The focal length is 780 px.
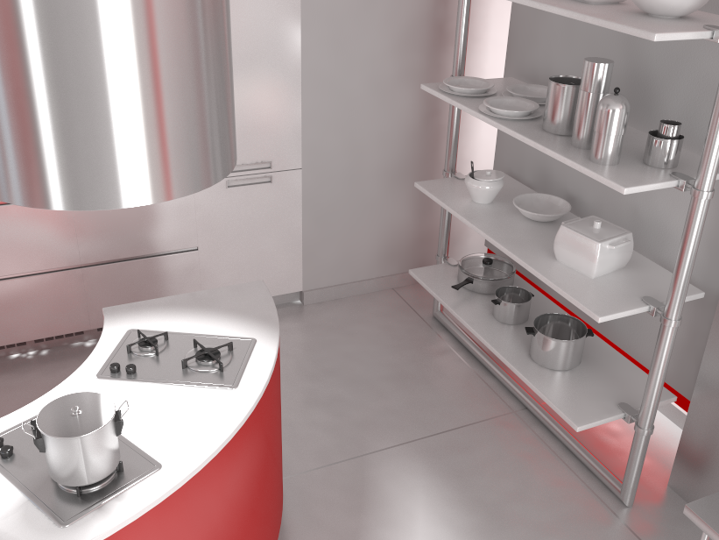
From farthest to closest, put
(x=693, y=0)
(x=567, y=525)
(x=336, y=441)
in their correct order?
1. (x=336, y=441)
2. (x=567, y=525)
3. (x=693, y=0)

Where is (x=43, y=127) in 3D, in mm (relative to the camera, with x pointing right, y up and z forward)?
(-659, 297, 1654)

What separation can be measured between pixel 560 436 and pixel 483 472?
44 cm

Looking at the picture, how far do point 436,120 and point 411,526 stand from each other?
2383mm

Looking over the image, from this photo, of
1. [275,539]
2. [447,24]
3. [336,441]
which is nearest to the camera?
[275,539]

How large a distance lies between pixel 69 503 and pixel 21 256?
2.21 meters

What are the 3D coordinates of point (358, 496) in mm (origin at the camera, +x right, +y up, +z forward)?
(-3, -955, 3278)

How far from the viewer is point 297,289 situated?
465 cm

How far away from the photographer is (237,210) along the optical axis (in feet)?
14.0

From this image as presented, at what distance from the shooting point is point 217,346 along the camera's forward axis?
2.61 meters

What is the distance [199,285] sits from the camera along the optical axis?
14.3 ft

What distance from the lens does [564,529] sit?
10.3ft

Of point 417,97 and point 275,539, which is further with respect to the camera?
point 417,97

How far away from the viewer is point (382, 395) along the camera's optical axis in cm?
391

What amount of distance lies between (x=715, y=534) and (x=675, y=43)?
6.10ft

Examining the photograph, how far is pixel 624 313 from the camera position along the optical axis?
2.88 meters

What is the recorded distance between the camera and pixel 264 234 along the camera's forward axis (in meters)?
4.40

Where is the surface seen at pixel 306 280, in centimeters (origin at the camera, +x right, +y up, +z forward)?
(-31, -6, 465)

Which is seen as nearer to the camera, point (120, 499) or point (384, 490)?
point (120, 499)

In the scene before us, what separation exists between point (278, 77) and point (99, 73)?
2.49m

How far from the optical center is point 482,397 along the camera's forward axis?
3.91 meters

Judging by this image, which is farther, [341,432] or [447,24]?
[447,24]

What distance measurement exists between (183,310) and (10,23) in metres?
1.46
